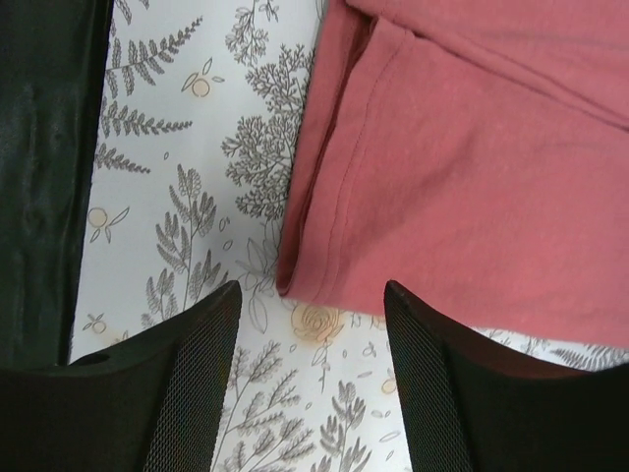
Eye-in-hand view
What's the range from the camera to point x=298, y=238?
18.9 cm
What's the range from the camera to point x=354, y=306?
20.6 cm
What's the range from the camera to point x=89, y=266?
17.3 cm
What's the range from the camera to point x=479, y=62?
19.3 cm
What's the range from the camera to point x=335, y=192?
19.1 cm
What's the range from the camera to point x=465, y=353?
8.0 cm
